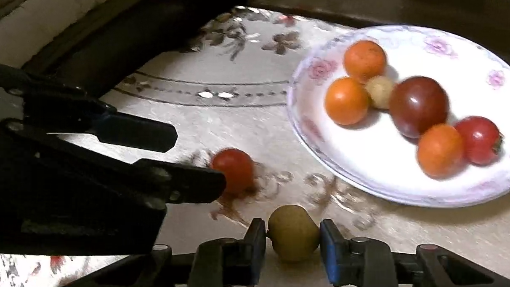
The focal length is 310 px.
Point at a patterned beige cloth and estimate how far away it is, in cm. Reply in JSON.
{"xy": [472, 237], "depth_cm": 15.5}
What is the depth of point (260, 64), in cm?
29.4
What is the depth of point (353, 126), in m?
0.217
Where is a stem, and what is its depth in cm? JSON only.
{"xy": [496, 145], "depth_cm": 16.2}
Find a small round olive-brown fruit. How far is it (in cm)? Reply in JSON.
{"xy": [293, 232], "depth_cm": 13.0}
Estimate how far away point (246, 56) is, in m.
0.308
